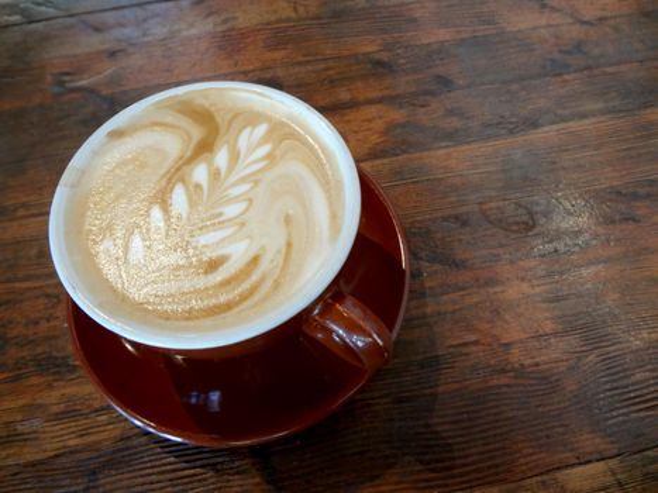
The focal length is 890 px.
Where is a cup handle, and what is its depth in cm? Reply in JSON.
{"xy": [350, 331], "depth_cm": 31.1}
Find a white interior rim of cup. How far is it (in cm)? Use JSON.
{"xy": [231, 331], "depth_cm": 30.9}
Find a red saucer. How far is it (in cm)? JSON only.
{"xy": [255, 372], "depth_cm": 35.1}
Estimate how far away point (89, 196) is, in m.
0.34
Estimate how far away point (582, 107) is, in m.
0.43
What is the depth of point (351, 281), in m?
0.37
